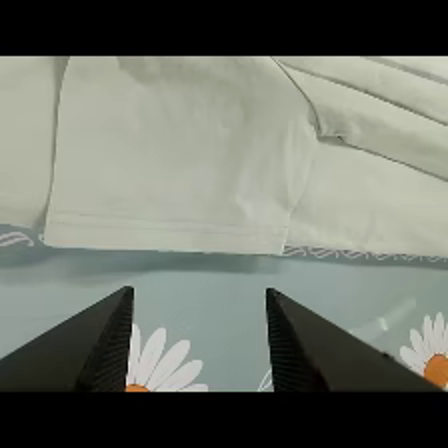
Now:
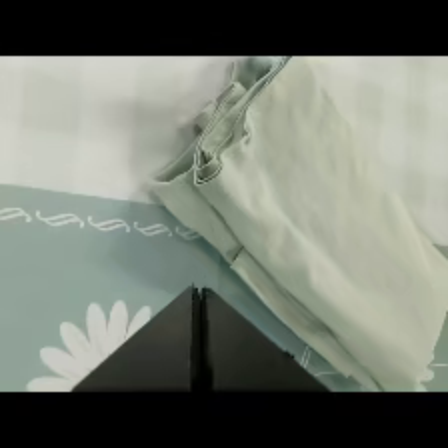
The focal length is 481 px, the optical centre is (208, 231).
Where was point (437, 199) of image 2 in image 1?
out of view
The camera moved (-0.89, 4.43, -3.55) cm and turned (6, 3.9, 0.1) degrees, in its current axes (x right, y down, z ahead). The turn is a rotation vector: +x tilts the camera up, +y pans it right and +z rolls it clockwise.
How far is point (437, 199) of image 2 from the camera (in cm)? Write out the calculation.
Match in image 1: out of view, so can't triangulate
Depth by eye ≈ 53.5 cm
